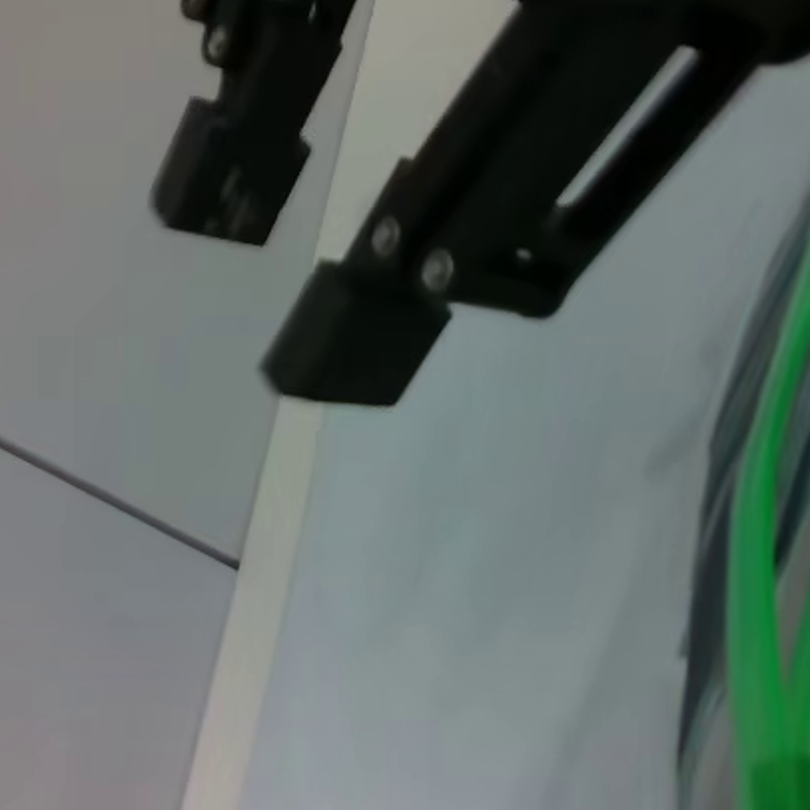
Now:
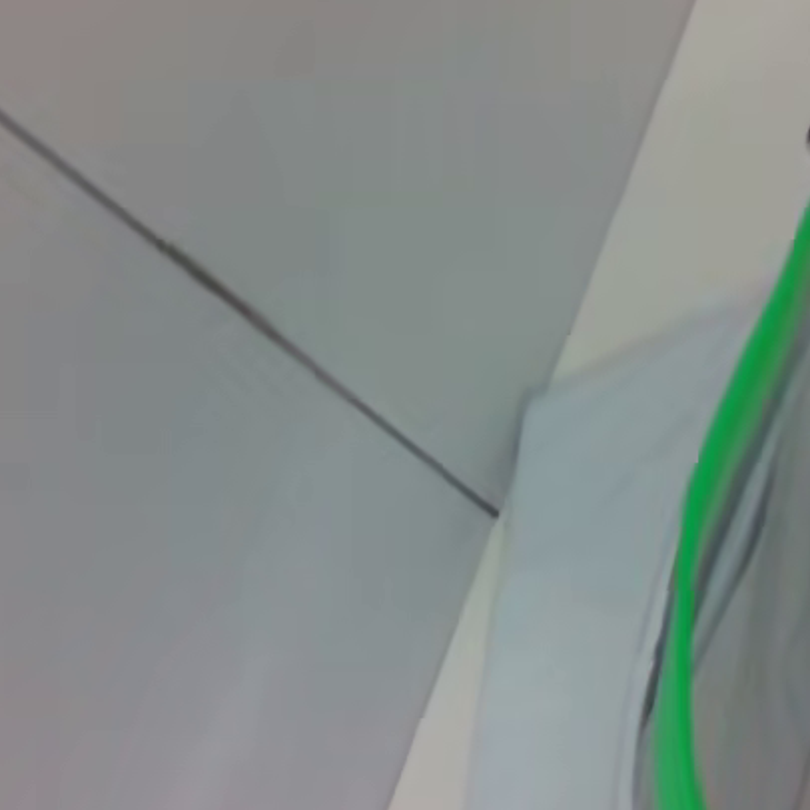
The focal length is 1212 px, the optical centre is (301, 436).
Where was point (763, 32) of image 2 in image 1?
[442, 13]
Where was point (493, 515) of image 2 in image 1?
[234, 566]
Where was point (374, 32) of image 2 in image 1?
[15, 54]
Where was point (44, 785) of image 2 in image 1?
out of view
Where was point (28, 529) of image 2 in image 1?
out of view
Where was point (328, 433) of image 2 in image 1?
[27, 513]
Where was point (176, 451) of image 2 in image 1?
out of view
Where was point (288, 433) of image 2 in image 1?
out of view
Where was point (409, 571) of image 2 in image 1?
[147, 647]
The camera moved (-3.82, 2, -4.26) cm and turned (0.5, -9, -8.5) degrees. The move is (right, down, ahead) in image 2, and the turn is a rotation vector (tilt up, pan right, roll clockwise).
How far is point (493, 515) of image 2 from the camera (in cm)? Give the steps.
In image 1: (234, 566)
Lens distortion: small
With the camera's turn undone = (234, 566) rotated by (-0.5, 9, 8.5) degrees = (405, 580)
Disparity in x = 405 - 493 = -88 px
Pixels from centre = 405 - 301 = 104 px
Depth = (focal length * move right - pixels from centre * move ahead) / disparity = (1212 * (-3.82) - 104 * (-4.26)) / (-88) = (-4629.84 - (-443.04)) / (-88) = -4186.8 / (-88) = 47.6 cm
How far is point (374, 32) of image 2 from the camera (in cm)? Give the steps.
In image 1: (15, 54)
Lens distortion: small
With the camera's turn undone = (15, 54) rotated by (-0.5, 9, 8.5) degrees = (267, 50)
Disparity in x = 267 - 374 = -107 px
Pixels from centre = 267 - 301 = -34 px
Depth = (focal length * move right - pixels from centre * move ahead) / disparity = (1212 * (-3.82) - (-34) * (-4.26)) / (-107) = (-4629.84 - 144.84) / (-107) = -4774.68 / (-107) = 44.6 cm
